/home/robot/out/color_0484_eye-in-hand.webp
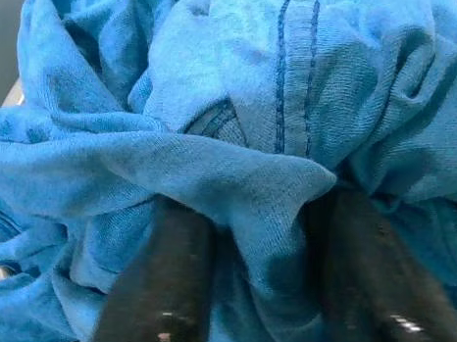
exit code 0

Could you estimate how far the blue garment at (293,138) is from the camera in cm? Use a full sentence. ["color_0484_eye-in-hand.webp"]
The estimated depth of the blue garment at (293,138) from the camera is 8.6 cm.

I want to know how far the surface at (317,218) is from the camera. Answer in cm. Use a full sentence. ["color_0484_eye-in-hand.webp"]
From the lens, the surface at (317,218) is about 8.3 cm away.

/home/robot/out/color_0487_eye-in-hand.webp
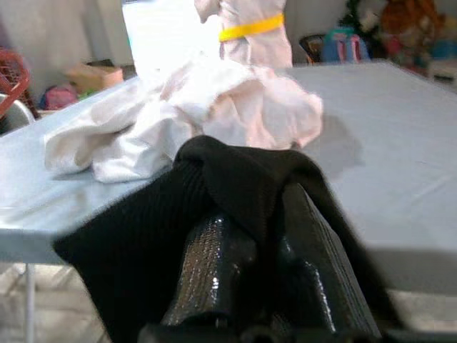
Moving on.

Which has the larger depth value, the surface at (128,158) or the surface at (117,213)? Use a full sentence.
In this photo, of the surface at (128,158) and the surface at (117,213), the more distant one is the surface at (128,158).

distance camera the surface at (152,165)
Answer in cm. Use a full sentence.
The image puts the surface at (152,165) at a depth of 29.1 cm.

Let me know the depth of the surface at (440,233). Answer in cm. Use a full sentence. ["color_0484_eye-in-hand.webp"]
Along the camera's viewing axis, the surface at (440,233) is 9.4 cm out.

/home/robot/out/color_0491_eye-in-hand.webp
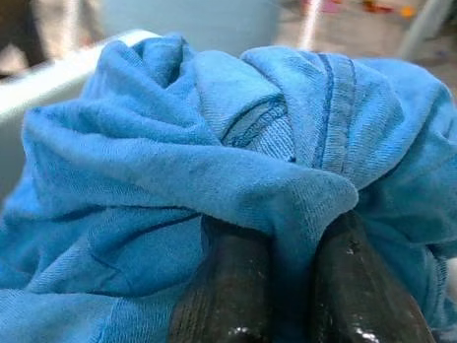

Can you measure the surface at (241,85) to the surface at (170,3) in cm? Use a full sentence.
Going straight from the surface at (241,85) to the surface at (170,3) covers 61.9 cm.

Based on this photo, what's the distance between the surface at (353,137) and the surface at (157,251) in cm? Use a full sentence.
Measured point to point, the surface at (353,137) and the surface at (157,251) are 5.5 cm apart.

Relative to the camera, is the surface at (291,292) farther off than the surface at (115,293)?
No.

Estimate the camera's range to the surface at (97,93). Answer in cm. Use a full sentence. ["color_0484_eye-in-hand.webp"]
The estimated depth of the surface at (97,93) from the camera is 10.5 cm.

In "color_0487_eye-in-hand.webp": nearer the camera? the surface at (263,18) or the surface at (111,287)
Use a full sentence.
Looking at the surface at (263,18) and the surface at (111,287), the camera sits closer to the surface at (111,287).

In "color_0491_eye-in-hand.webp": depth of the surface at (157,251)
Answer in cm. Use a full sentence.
The surface at (157,251) is at a depth of 10.1 cm.

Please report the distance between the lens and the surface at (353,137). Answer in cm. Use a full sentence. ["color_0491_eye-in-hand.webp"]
The surface at (353,137) sits 9.0 cm from the camera.

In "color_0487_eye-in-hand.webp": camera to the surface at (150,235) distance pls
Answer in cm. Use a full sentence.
The surface at (150,235) appears at a camera distance of 6.9 cm.

